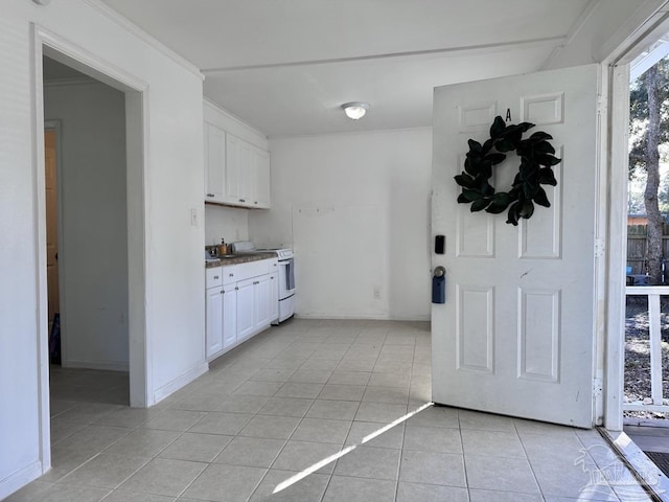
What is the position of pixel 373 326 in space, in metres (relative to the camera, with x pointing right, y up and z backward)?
(0.49, -0.95, -5.32)

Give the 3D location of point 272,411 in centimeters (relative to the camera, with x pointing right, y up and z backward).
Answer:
(-41, -106, -282)

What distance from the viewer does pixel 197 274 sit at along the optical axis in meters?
3.53

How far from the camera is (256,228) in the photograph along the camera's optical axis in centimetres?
607

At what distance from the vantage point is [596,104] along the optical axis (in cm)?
243

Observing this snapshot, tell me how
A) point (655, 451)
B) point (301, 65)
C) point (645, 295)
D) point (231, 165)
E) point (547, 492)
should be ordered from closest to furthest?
point (547, 492) → point (655, 451) → point (645, 295) → point (301, 65) → point (231, 165)

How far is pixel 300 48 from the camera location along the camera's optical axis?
313cm

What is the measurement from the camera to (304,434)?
2486 millimetres

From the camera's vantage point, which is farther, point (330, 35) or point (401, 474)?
point (330, 35)

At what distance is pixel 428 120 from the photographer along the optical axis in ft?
16.9

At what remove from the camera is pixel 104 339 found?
377cm

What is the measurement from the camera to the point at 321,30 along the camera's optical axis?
2861mm

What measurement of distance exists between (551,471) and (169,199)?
9.53 ft

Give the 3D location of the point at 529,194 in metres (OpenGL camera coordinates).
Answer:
(1.13, 0.33, -2.48)

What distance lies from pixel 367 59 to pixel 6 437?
3216 mm

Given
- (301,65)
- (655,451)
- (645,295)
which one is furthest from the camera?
(301,65)

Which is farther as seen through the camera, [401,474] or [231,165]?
[231,165]

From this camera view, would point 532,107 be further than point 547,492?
Yes

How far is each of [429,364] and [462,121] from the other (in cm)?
212

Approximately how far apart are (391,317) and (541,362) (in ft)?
10.4

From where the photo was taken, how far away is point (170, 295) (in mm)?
3162

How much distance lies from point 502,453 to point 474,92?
212 cm

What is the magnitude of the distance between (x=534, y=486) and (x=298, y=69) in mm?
3232
